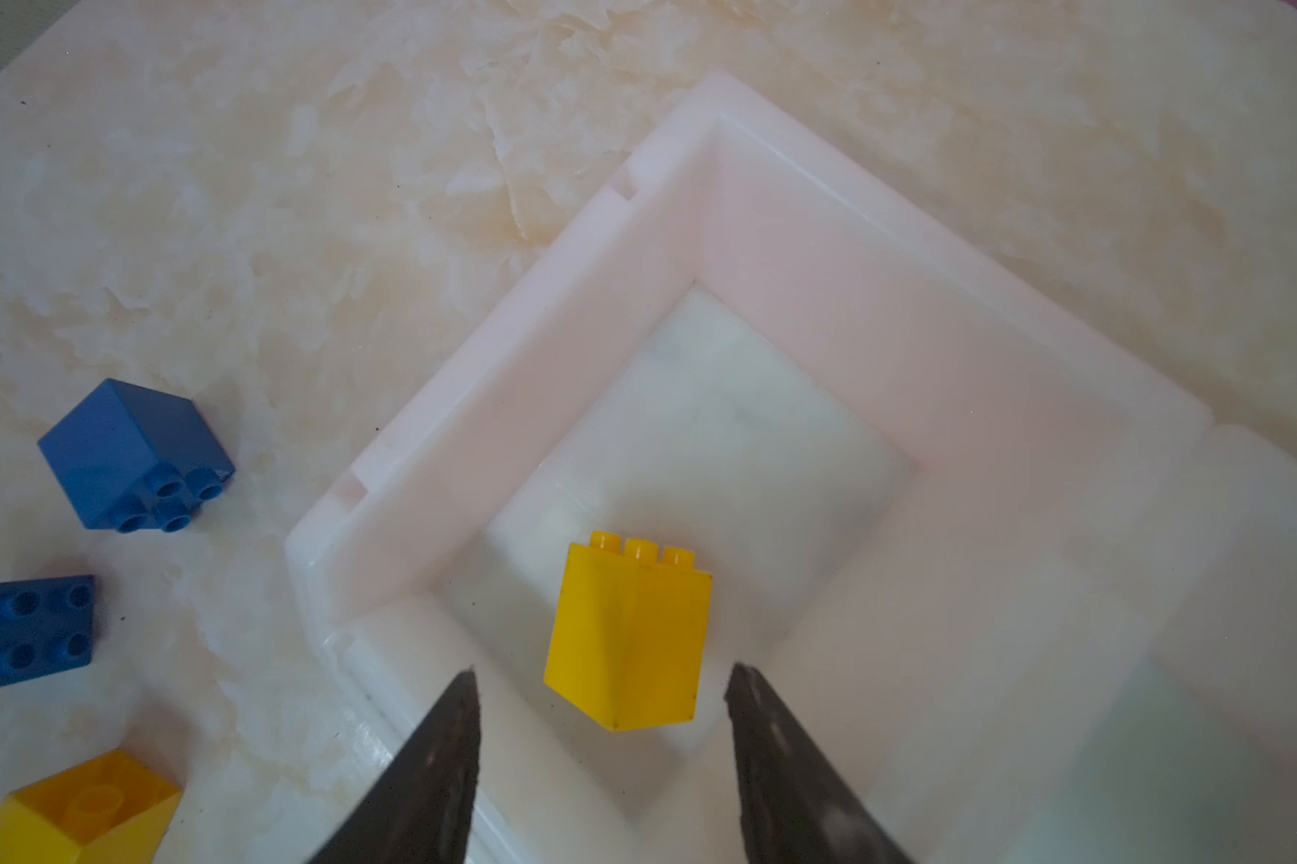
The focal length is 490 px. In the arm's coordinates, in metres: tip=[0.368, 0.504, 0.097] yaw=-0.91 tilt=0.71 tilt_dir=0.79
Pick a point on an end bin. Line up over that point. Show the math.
End bin: pixel (503, 334)
Going straight down, the gripper lands at: (612, 656)
Offset right in the picture ≈ -0.020 m
Offset up in the picture ≈ 0.070 m
Picture right, in the arm's axes = (cos(yaw), sin(yaw)) = (cos(-0.91), sin(-0.91)) = (0.614, -0.790)
Picture up, in the arm's axes = (-sin(yaw), cos(yaw)) = (0.790, 0.614)
Move = offset right × picture right + offset up × picture up = -0.020 × (0.614, -0.790) + 0.070 × (0.790, 0.614) = (0.043, 0.059) m
Target = tip + move = (0.368, 0.504) + (0.043, 0.059) = (0.411, 0.563) m
Length of the move = √(0.043² + 0.059²) = 0.073 m
Lined up before the move (within 0.02 m)? 0.073 ≥ 0.02, so no
